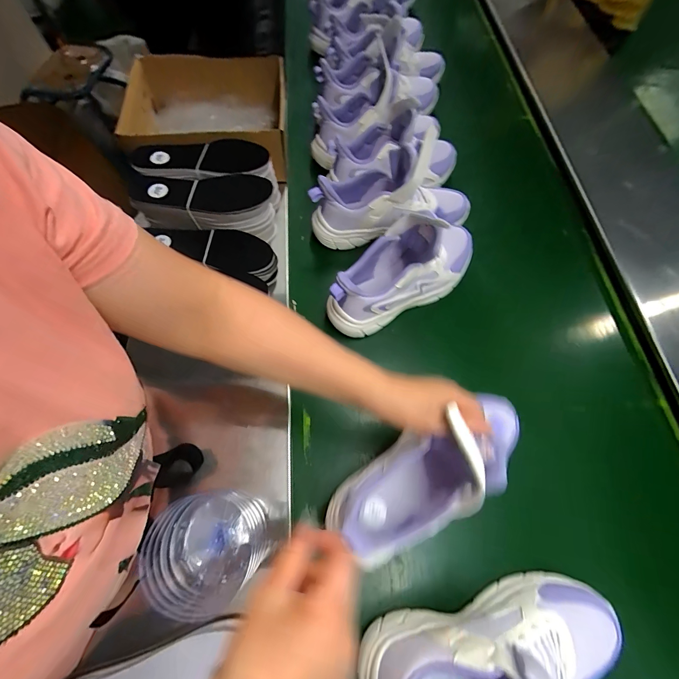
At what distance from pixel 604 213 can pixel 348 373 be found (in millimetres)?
752

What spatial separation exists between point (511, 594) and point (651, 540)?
0.189m

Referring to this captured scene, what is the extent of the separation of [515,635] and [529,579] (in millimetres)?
99

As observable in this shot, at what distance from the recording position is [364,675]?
0.317 m

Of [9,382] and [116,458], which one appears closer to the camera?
[9,382]

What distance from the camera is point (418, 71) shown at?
69.3cm

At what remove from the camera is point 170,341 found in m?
0.276

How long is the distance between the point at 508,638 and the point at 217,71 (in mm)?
975

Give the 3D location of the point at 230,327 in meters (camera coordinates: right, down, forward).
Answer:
(-0.097, -0.010, 0.285)

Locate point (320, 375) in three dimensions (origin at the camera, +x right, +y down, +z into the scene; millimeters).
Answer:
(-17, 34, 299)

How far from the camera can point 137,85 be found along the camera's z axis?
567 millimetres

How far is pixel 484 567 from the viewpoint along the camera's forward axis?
0.429 meters

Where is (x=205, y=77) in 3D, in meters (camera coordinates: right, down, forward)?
(-0.276, -0.540, 0.659)

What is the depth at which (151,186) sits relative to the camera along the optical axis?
18.67 inches

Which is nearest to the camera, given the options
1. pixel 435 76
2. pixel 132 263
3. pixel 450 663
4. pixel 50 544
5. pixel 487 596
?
pixel 50 544

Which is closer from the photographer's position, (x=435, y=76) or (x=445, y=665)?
(x=445, y=665)

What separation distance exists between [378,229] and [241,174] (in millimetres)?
235

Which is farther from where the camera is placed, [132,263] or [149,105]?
[149,105]

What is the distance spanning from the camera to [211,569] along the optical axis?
0.366m

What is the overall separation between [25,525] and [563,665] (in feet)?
1.500

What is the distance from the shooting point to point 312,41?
76.2 cm

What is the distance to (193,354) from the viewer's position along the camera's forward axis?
0.971ft

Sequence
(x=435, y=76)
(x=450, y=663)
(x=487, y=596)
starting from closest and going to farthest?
1. (x=450, y=663)
2. (x=487, y=596)
3. (x=435, y=76)
